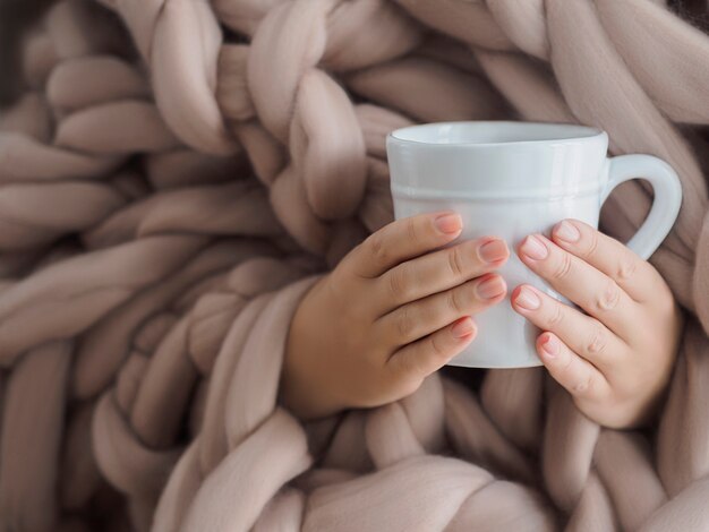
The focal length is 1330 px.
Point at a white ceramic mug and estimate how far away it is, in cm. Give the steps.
Pixel: (520, 200)
Opposite edges: (393, 194), (676, 212)
Span in the image = √((676 - 393)² + (212 - 194)²) = 284 px
Actual span ≈ 11.9 cm
Depth = focal length · actual span / span in the image = 1330 · 11.9 / 284 = 55.7 cm
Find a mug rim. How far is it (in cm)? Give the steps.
Pixel: (518, 125)
Opposite edges: (386, 136), (604, 131)
Span in the image = √((604 - 386)² + (136 - 131)²) = 218 px
Actual span ≈ 9.6 cm
Depth = focal length · actual span / span in the image = 1330 · 9.6 / 218 = 58.6 cm
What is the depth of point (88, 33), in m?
0.74
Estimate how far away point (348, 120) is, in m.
0.63
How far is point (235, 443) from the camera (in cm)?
61.1
